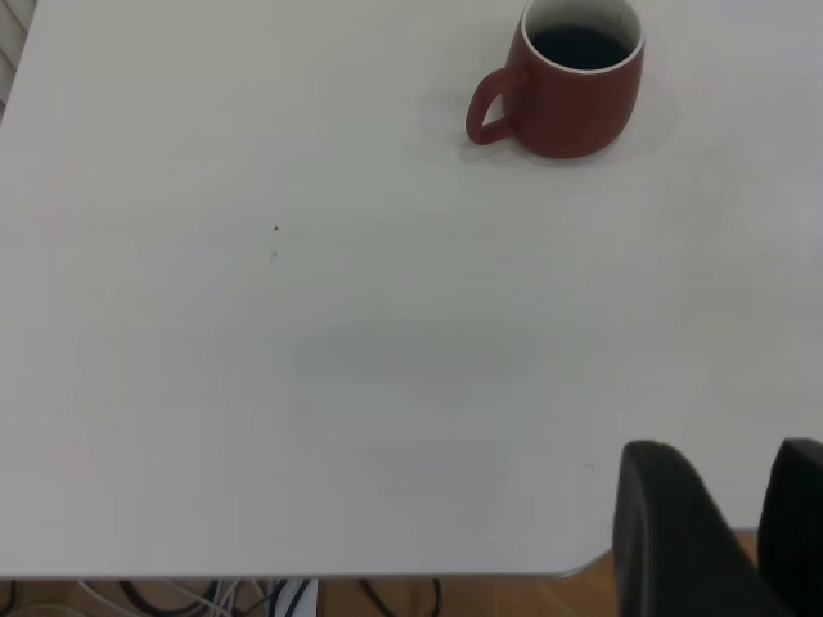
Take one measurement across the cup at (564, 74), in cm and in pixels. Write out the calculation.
True span: about 8.9 cm
Opposite edges: (506, 64), (637, 87)
Span in the image = sqrt((637 - 506)^2 + (87 - 64)^2) = 133 px
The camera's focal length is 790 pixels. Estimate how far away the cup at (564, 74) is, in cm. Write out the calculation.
Depth = focal length * true span / span in the image = 790 * 8.9 / 133 = 52.9 cm
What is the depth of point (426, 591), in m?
1.119
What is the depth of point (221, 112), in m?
0.601
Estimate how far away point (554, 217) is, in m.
0.552
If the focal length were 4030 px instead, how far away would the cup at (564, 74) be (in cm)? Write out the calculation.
Depth = focal length * true span / span in the image = 4030 * 8.9 / 133 = 269.7 cm
